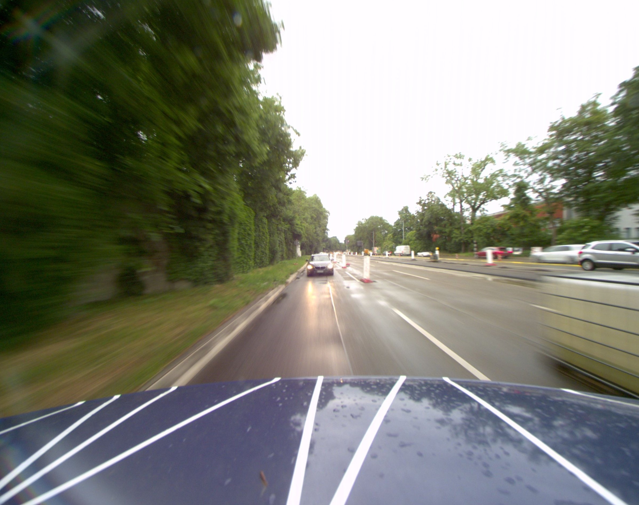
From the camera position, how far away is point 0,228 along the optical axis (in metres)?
2.32

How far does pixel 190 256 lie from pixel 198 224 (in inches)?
48.5

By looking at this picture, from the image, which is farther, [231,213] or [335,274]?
[335,274]

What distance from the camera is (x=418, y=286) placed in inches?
429

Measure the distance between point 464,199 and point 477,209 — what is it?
145 inches

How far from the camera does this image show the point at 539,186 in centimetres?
2730

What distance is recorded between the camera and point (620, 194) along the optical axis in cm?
1886

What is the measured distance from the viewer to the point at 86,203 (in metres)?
4.26

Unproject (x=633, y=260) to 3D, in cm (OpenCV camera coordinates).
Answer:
(1457, 38, 1124)

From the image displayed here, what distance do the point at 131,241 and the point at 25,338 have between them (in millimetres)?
6049

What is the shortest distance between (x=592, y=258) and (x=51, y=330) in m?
20.4

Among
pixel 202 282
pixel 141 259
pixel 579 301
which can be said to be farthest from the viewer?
pixel 202 282

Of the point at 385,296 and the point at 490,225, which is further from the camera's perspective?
the point at 490,225

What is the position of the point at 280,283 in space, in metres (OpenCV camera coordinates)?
(-1.93, 1.53, 11.98)

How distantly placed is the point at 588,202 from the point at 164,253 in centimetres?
3479

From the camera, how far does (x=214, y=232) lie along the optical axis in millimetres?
9869

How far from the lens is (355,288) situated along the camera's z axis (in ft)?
36.3

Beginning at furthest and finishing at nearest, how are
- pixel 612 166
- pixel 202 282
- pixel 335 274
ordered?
pixel 612 166
pixel 335 274
pixel 202 282

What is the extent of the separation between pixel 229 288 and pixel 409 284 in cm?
831

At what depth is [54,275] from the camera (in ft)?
11.6

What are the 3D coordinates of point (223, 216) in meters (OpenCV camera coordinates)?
(-3.88, -1.45, 9.81)

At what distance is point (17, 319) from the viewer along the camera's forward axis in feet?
9.86

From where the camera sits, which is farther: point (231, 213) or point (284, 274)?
point (284, 274)
